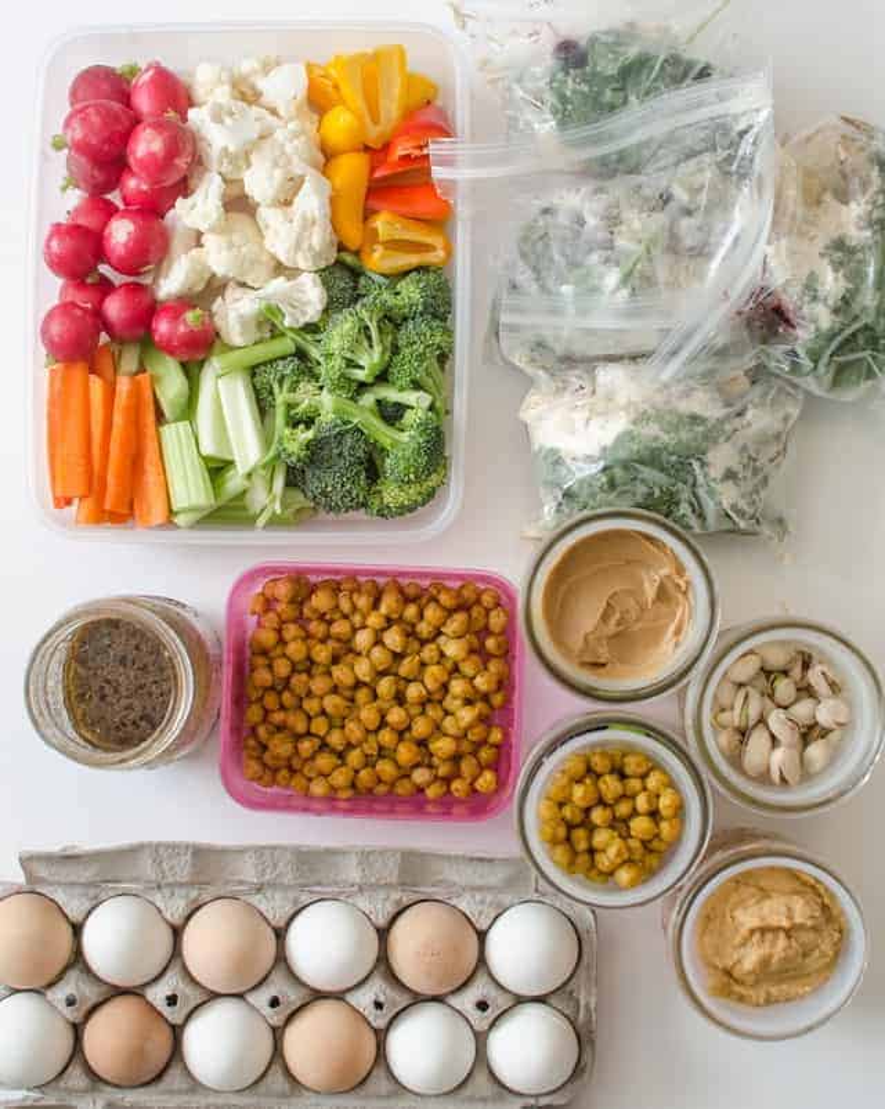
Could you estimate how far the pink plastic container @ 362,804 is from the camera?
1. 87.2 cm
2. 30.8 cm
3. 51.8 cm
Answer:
1. 87.2 cm
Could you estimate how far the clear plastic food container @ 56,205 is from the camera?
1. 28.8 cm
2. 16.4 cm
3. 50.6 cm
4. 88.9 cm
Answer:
4. 88.9 cm
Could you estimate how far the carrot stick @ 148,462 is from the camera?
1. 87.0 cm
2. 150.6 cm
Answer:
1. 87.0 cm
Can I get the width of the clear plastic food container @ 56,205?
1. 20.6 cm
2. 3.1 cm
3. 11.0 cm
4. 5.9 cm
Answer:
1. 20.6 cm
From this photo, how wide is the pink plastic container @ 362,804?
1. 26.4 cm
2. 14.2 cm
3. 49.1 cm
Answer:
2. 14.2 cm
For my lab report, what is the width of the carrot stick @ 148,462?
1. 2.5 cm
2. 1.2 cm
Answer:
2. 1.2 cm
